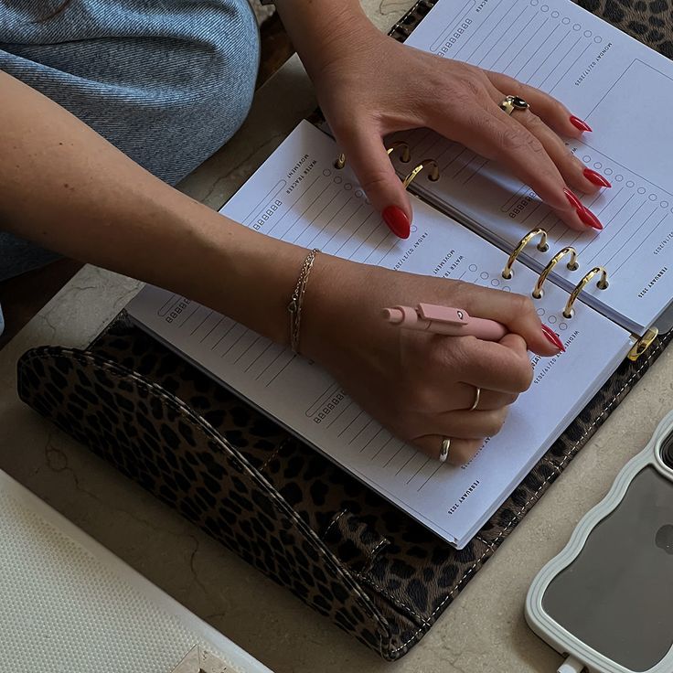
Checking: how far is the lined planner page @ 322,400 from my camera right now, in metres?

The lined planner page @ 322,400 sits 0.743 m from the camera.

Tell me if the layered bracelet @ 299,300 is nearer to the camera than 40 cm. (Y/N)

N.

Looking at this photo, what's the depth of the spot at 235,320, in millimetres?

The z-distance from the camera to the spot at 235,320 is 757 mm.

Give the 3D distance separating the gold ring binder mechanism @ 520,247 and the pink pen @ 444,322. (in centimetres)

Taking depth into account, the gold ring binder mechanism @ 520,247 and the pink pen @ 444,322 are 8.5 cm apart.

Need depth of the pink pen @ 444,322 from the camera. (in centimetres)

The pink pen @ 444,322 lies at roughly 69.6 cm from the camera.

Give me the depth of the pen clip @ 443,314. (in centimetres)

Seen from the camera, the pen clip @ 443,314 lies at a depth of 69.3 cm.

